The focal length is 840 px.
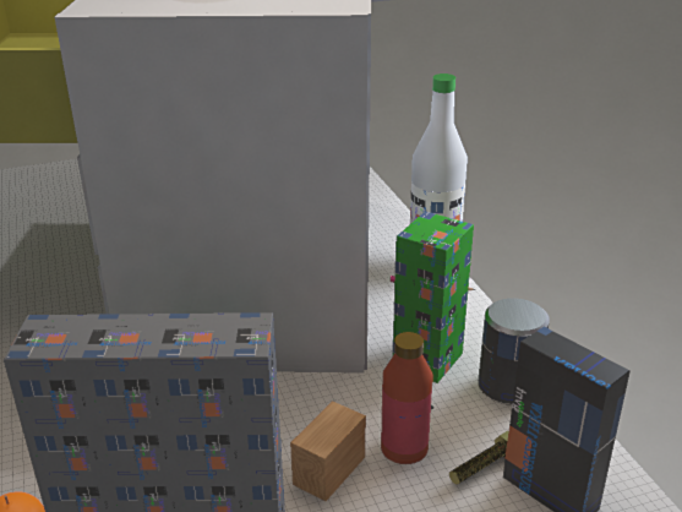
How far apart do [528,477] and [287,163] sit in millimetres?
419

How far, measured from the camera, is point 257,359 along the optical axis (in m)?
0.623

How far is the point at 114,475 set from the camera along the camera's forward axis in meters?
0.684

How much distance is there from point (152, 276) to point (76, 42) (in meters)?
0.284

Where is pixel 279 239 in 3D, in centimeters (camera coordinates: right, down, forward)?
(-7.1, -1.9, 96.5)

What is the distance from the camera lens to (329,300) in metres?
1.007

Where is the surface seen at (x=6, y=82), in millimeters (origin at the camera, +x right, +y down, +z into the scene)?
(-360, -187, 899)

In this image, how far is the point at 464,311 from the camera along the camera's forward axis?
3.457 feet

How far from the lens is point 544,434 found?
0.833m

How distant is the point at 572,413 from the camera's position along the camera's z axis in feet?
2.606

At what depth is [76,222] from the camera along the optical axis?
1.414 meters

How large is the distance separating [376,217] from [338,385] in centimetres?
44.5

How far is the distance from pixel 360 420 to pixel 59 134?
1.503 ft

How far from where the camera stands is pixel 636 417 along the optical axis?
2.147 metres

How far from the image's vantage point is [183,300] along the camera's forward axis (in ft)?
3.321

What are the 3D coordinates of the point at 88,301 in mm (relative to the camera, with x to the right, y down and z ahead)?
(-365, 67, 1205)
